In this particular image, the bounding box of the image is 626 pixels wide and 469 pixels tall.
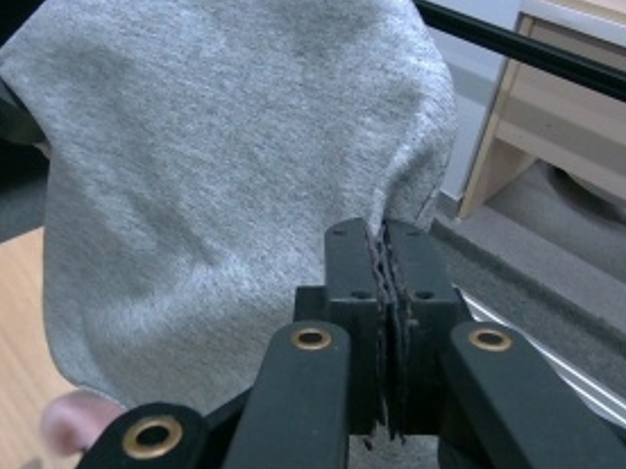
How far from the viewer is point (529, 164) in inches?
72.90

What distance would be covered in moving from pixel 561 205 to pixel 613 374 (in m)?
0.696

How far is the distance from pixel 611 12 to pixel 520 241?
2.347ft

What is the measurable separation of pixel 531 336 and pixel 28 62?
132.9 centimetres

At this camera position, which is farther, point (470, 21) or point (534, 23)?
point (534, 23)

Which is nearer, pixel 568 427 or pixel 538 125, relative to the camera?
pixel 568 427

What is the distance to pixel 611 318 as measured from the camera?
133.8cm

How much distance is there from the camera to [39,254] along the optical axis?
586 millimetres

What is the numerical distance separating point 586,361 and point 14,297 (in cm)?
125.5

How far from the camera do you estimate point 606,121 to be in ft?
3.884

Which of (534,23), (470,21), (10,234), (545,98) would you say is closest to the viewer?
(470,21)

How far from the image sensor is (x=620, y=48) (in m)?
1.075

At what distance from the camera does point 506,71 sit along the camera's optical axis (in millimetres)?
1296

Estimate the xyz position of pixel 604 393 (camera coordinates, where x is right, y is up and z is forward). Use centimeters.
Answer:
(70.1, -38.2, 115.8)

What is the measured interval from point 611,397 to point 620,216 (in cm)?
79.3

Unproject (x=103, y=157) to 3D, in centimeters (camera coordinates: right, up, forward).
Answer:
(-7.8, 2.9, 18.5)

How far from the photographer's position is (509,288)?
55.08 inches

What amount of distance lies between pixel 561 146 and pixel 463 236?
1.333 ft

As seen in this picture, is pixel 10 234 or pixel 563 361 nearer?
pixel 563 361

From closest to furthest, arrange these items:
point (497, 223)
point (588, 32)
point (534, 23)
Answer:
point (588, 32)
point (534, 23)
point (497, 223)

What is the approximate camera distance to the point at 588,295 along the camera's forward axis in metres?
1.395

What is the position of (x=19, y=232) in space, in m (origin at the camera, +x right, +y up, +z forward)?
(-0.825, 0.007, 1.410)

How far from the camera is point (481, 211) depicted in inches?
65.23
